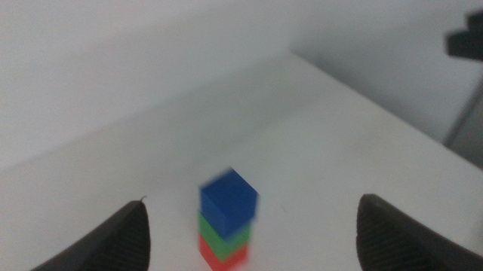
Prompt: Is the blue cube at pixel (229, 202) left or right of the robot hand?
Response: I'm going with left.

